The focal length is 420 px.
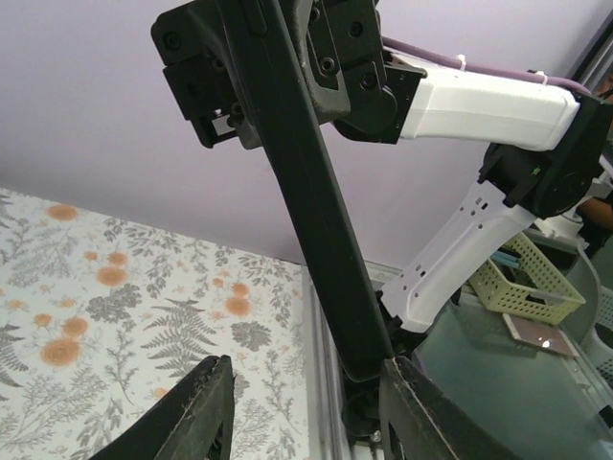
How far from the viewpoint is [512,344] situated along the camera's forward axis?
2.701ft

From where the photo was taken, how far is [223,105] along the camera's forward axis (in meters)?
0.198

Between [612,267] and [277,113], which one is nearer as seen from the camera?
[277,113]

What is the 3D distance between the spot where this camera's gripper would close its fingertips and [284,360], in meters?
0.532

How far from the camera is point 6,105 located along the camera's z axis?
2.217ft

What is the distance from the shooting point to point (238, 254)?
0.765 metres

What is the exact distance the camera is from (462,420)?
63 millimetres

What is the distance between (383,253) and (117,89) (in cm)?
59.1

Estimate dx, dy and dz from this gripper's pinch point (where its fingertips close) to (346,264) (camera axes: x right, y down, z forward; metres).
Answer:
(0.008, -0.027, -0.002)

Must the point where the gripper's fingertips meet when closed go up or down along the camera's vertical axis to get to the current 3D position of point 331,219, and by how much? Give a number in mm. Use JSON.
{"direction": "up", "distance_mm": 36}

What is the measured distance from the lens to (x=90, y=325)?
1.759 ft

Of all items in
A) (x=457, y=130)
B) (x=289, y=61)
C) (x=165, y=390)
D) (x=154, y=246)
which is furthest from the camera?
(x=154, y=246)

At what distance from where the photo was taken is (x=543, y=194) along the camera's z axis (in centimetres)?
41.1

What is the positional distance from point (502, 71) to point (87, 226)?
642mm

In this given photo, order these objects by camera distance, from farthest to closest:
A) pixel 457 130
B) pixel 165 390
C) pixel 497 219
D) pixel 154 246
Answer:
pixel 154 246 → pixel 165 390 → pixel 497 219 → pixel 457 130

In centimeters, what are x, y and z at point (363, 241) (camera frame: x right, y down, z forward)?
(11.8, 2.3, 86.4)

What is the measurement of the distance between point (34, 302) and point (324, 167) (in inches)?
22.96

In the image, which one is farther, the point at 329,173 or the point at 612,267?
the point at 612,267

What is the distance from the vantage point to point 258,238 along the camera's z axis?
2.766 ft

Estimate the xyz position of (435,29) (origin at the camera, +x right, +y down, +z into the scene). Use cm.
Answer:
(20.0, -31.1, 64.1)

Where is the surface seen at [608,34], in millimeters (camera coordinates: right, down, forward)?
(470, -303, 644)

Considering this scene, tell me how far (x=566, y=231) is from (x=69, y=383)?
54.67 inches

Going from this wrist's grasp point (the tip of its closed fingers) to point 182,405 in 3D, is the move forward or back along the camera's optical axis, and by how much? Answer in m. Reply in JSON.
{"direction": "back", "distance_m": 0.028}

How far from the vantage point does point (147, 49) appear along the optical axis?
2.106 ft

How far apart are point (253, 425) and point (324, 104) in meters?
0.444

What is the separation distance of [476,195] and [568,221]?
1035mm

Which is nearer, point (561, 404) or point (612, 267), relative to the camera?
point (561, 404)
